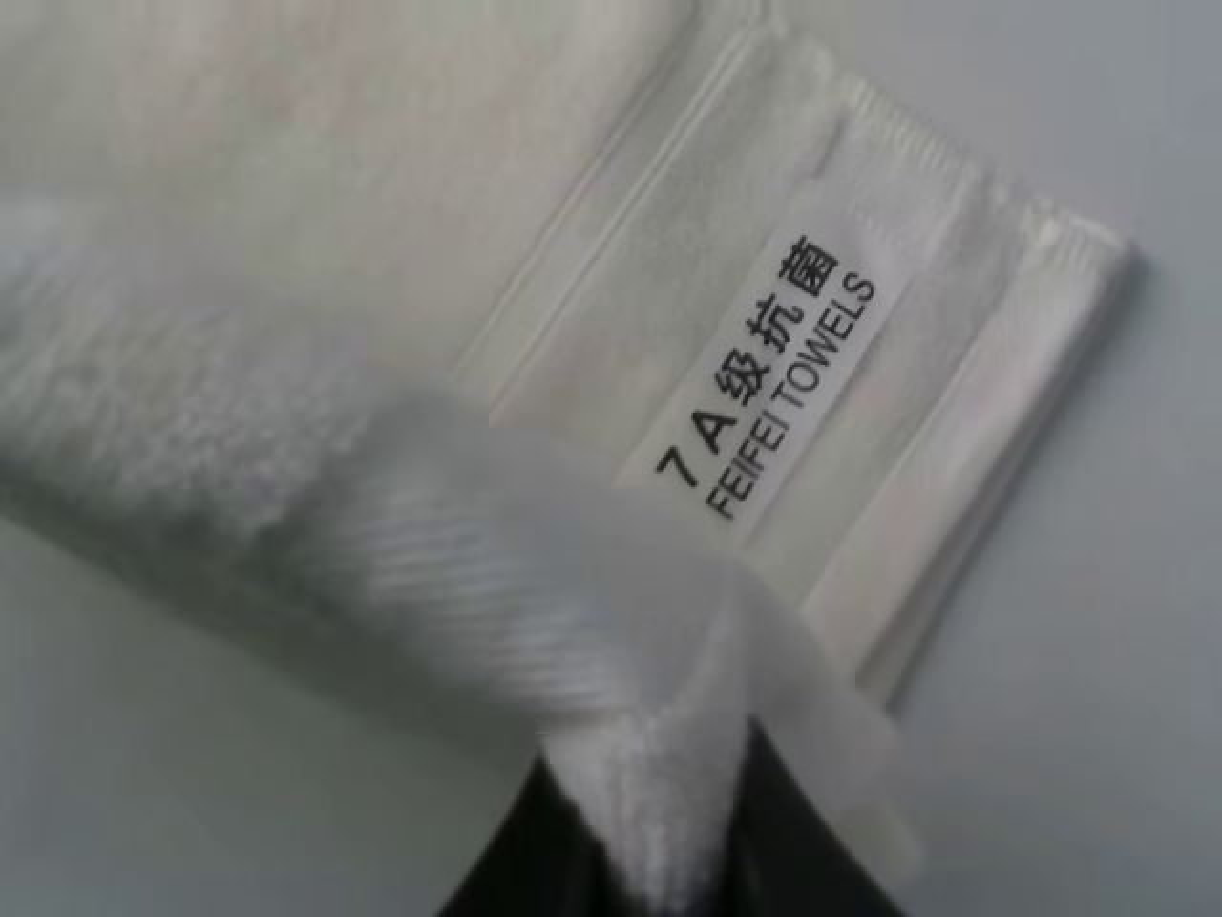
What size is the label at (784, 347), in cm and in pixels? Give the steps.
True size ~ 7.0 cm
Opposite edges: (685, 504), (861, 227)
Size in the image = sqrt((861 - 685)**2 + (504 - 227)**2) = 328 px
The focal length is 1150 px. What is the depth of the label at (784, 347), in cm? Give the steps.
Distance = focal length * true size / size in the image = 1150 * 7.0 / 328 = 24.5 cm
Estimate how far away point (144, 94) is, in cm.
23.7
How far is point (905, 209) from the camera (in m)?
0.245
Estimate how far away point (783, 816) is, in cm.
9.5
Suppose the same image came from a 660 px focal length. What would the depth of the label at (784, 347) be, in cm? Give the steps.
Distance = focal length * true size / size in the image = 660 * 7.0 / 328 = 14.1 cm
